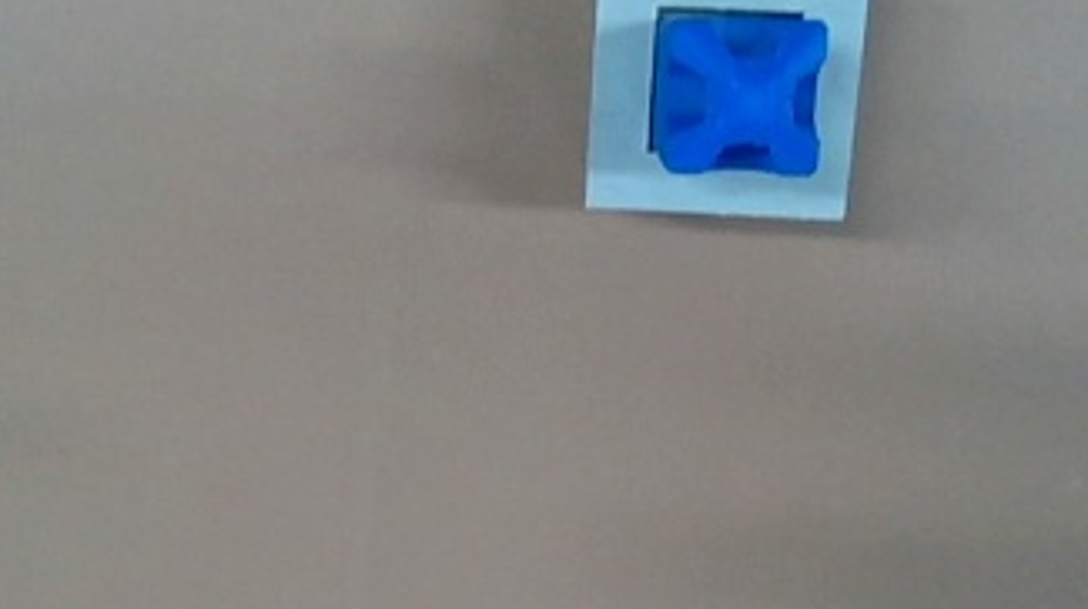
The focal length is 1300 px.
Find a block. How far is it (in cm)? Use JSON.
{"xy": [728, 48], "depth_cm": 38.7}
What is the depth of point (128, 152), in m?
0.545
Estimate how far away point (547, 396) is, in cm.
55.5
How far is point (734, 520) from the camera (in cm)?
56.2
